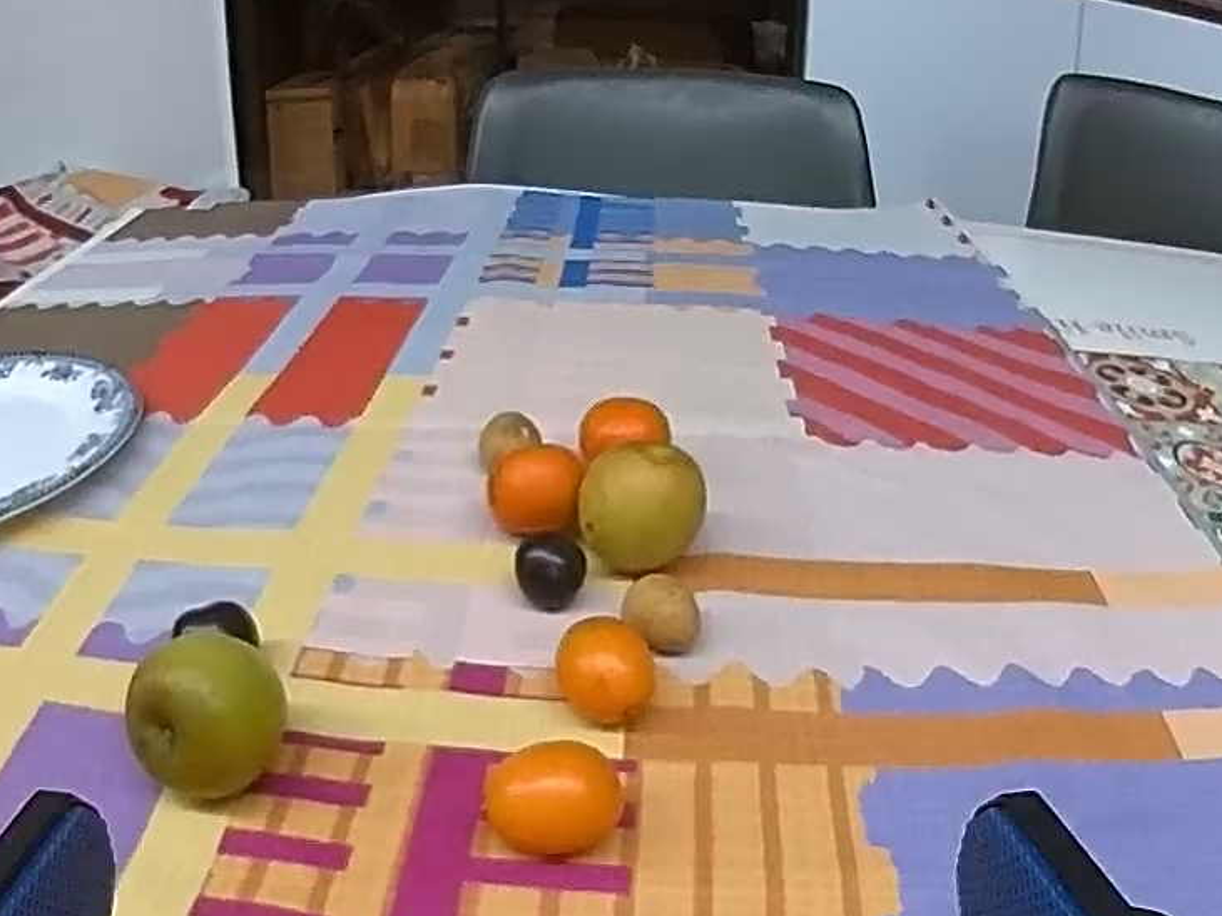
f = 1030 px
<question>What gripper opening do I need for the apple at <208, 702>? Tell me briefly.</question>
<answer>The width of the apple at <208, 702> is 4.6 centimetres.</answer>
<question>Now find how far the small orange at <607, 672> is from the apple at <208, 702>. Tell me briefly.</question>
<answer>The distance from the apple at <208, 702> to the small orange at <607, 672> is 11.9 centimetres.</answer>
